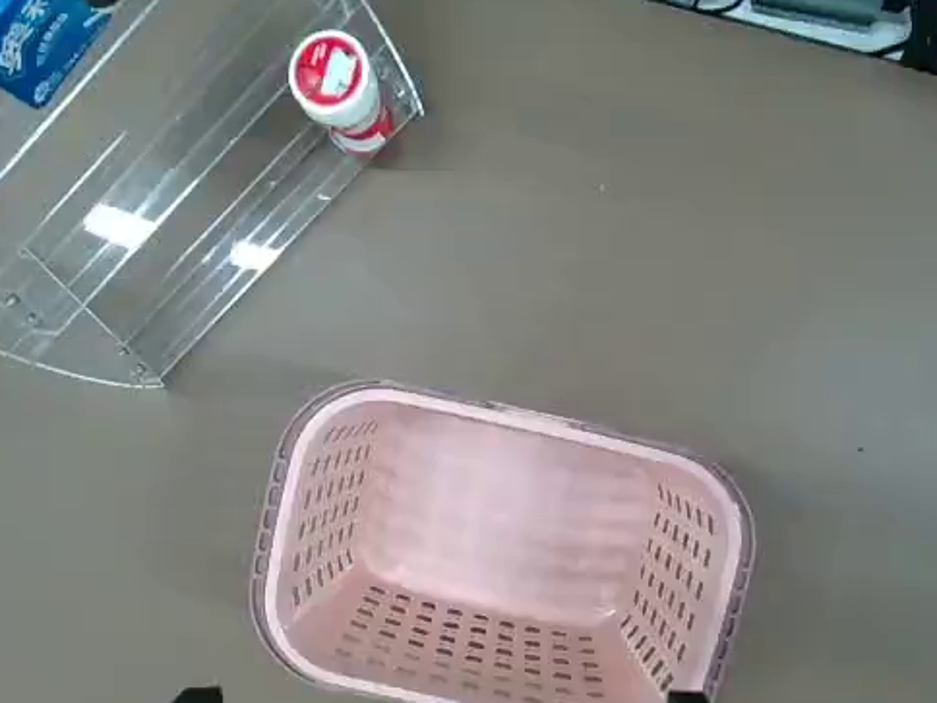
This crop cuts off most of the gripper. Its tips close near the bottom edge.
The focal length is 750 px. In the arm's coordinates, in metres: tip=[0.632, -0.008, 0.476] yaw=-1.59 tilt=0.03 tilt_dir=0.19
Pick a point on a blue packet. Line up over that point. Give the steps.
Blue packet: at (2, 24)
Going straight down, the gripper lands at: (493, 466)
Error right in the picture ~ -0.230 m
Error up in the picture ~ 0.240 m
Picture right, in the arm's axes = (cos(yaw), sin(yaw)) = (cos(-1.59), sin(-1.59)) = (-0.019, -1.000)
Picture up, in the arm's axes = (-sin(yaw), cos(yaw)) = (1.000, -0.019)
Move = error right * picture right + error up * picture up = -0.230 * (-0.019, -1.000) + 0.240 * (1.000, -0.019) = (0.244, 0.225) m
New position = tip + move = (0.632, -0.008) + (0.244, 0.225) = (0.876, 0.217) m
Length of the move = sqrt(0.244**2 + 0.225**2) = 0.332 m
Lined up already (within 0.02 m)? 0.332 >= 0.02, so no
